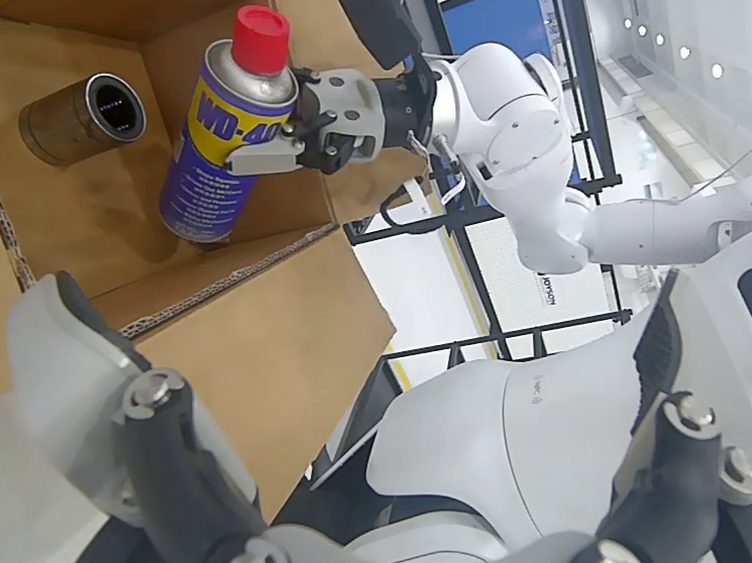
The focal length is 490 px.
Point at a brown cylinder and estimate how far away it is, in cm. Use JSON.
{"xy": [82, 115], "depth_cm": 32.2}
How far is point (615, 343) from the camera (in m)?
0.517
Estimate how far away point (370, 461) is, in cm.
59.7
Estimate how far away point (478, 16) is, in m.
2.985
